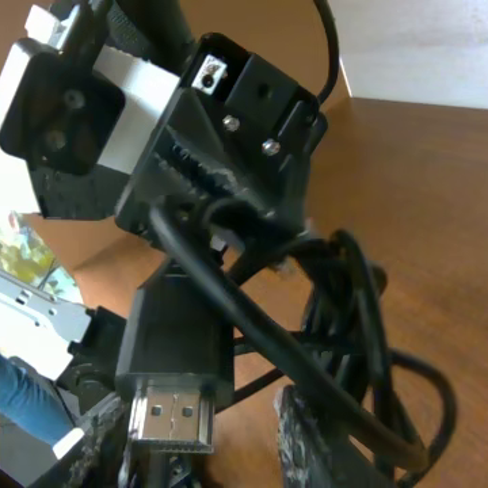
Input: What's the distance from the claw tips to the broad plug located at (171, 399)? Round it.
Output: Looks like 1 centimeter.
